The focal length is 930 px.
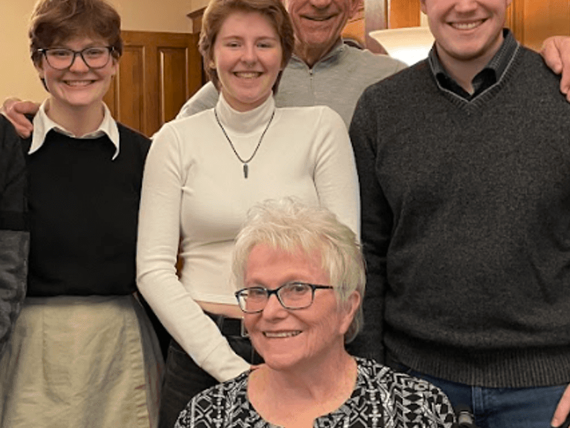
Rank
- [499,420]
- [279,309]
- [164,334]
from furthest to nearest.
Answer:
[164,334]
[499,420]
[279,309]

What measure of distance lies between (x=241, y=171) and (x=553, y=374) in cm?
68

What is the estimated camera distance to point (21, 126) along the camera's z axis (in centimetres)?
183

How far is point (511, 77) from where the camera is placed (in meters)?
1.71

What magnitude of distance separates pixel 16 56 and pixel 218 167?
4.66 metres

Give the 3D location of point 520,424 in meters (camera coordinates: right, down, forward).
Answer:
(0.41, 0.37, 1.68)

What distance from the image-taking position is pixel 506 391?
5.52 feet

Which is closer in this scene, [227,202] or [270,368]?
[270,368]

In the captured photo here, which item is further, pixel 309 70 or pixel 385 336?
pixel 309 70

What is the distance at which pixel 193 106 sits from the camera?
2.12m

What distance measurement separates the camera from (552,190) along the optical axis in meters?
1.65

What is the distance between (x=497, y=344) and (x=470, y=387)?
0.10m

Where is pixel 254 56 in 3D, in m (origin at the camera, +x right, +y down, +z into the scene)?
(-0.06, -0.31, 1.79)

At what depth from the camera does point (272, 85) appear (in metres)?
1.85

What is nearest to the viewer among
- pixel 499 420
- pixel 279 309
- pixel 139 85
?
pixel 279 309

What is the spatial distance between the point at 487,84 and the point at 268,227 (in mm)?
526

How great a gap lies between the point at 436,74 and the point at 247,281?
0.57 m

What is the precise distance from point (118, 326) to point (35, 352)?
0.17 meters

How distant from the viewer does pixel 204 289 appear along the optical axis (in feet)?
5.92

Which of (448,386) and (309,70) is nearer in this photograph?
(448,386)

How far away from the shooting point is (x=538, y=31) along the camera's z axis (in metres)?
3.11

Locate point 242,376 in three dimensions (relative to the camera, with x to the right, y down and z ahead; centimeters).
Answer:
(-7, 27, 154)

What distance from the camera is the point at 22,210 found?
67.1 inches
